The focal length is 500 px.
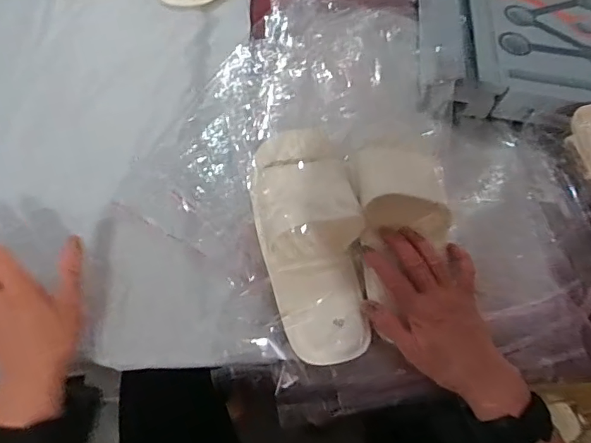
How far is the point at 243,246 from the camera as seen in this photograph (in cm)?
51.1

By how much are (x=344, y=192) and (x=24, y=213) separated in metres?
0.339

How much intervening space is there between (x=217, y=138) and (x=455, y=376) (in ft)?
1.129

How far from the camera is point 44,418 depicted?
0.367m

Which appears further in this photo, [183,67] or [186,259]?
[183,67]

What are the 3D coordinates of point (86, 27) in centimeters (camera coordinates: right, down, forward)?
(-30.0, -27.7, 66.7)

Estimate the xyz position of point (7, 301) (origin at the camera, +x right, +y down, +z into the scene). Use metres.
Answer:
(-0.240, 0.066, 0.396)

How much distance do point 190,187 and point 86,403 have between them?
750 mm

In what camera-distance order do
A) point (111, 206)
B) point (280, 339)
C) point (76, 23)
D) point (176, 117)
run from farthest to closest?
point (76, 23), point (176, 117), point (111, 206), point (280, 339)

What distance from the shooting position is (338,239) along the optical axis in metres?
0.506

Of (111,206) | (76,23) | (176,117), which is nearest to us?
(111,206)

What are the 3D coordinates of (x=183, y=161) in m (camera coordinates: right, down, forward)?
(-0.131, -0.070, 0.563)

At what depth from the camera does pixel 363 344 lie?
477 millimetres

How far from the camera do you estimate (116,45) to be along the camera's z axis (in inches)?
25.91

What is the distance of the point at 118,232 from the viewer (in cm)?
51.5

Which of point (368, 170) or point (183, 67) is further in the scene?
point (183, 67)

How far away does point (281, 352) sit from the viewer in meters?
0.465

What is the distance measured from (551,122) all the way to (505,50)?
108mm

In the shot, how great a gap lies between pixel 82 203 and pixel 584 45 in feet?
2.161

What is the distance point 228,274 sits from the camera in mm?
502

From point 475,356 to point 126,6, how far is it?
24.86 inches

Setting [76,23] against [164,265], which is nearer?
[164,265]

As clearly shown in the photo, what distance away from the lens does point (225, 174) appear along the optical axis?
54.4 centimetres
